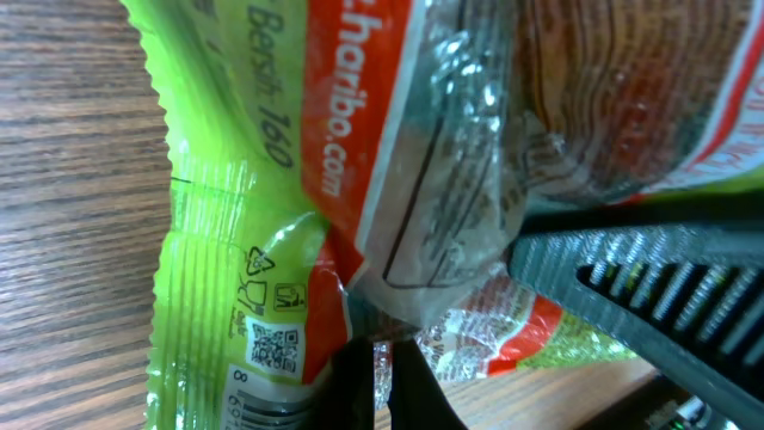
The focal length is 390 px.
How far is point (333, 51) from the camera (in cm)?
6.1
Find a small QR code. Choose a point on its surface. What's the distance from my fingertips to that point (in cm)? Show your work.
Where the fingertips would meet: at (378, 352), depth ~ 9.5 cm
Small QR code: at (277, 339), depth ~ 7.9 cm
Ahead = object depth - fingertip depth = 7.9 - 9.5 = -1.6 cm
Right of the fingertips ~ -2.0 cm
Down from the fingertips ~ -0.8 cm
Total distance = sqrt(ahead**2 + right**2 + down**2) = sqrt((-1.6)**2 + (-2.0)**2 + (-0.8)**2) = 2.7 cm
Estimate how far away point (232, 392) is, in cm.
8.3
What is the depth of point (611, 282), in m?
0.097
